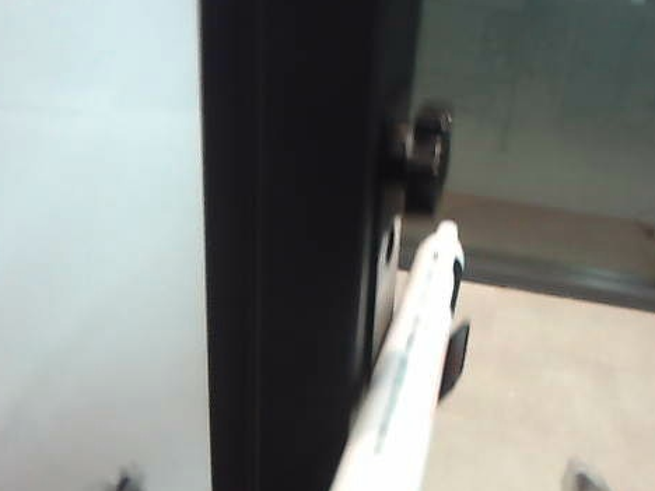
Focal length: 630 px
Which half of the photo could you skip when looking for the part of the small black holder @ x=452, y=356, right or left?
Answer:
left
If a curtain were drawn across the photo starting from the right edge, would the small black holder @ x=452, y=356 be hidden before the centre is?
Answer:
yes
If pixel rows were numbered from the bottom of the photo upward, which of the black knob @ x=421, y=157 or the pen @ x=400, y=410 would sit on a lower-numbered row?
Answer:
the pen
